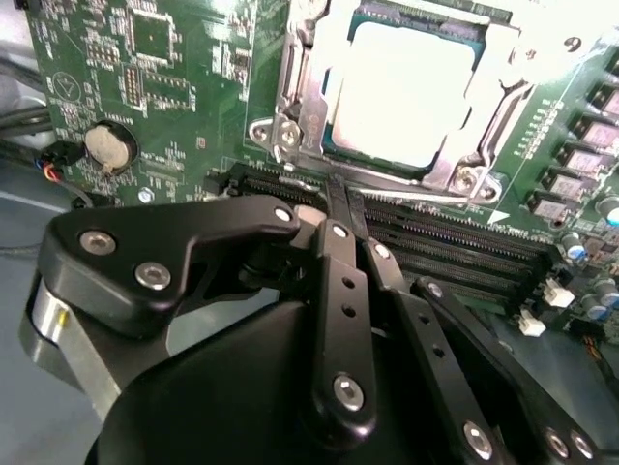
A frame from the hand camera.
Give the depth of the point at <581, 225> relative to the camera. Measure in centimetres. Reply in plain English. It's 15.3 cm away.
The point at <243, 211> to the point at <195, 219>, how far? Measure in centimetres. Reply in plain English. Around 1.5 cm, point to point.
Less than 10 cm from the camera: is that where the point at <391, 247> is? no
